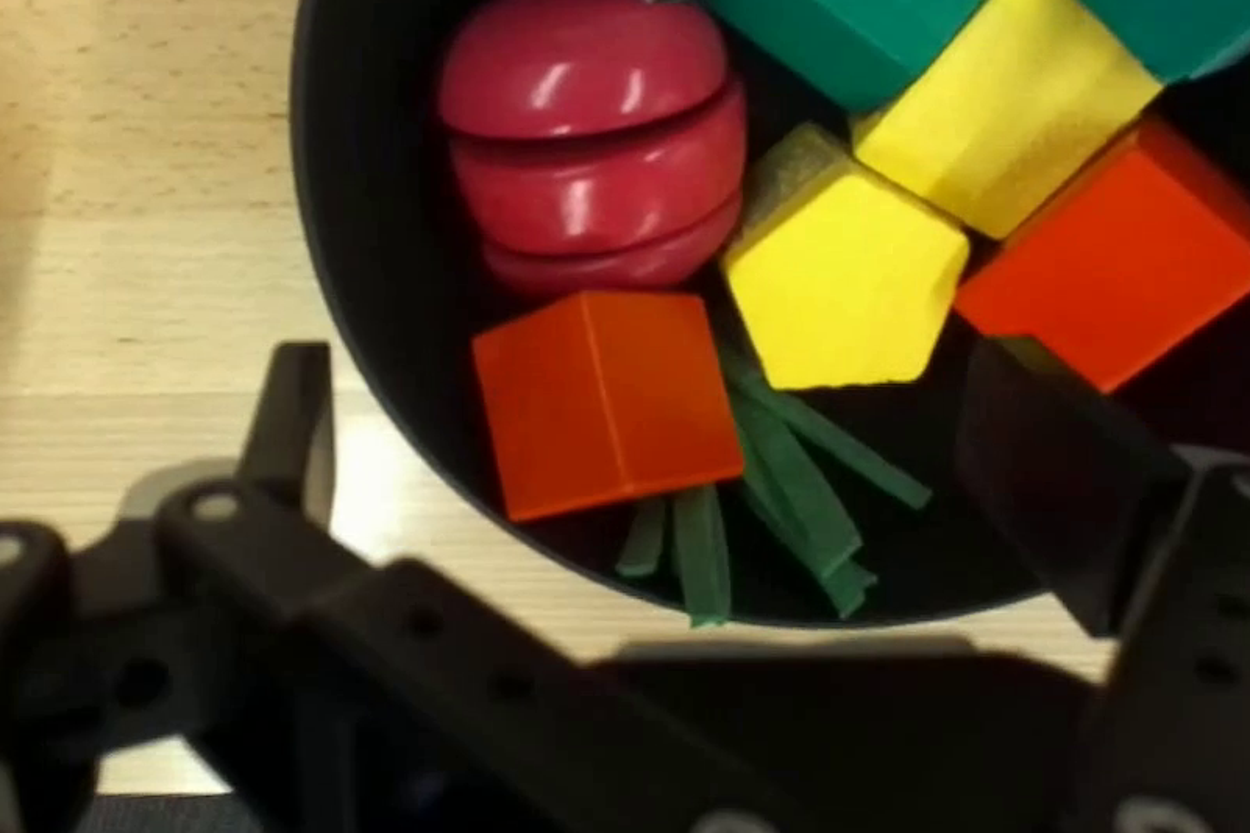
Query: left or right: which way should the red block at (x=1124, y=258) move to be centred horizontally in the shot?
Result: left
Query: To bring the red block at (x=1124, y=258) to the orange-red cube at (x=610, y=406), is the motion to the right or to the left in the image?
Result: left
Query: In this photo, which way must the red block at (x=1124, y=258) travel vertically to reach the dark-red fruit at (x=592, y=119): up or down?
Result: up
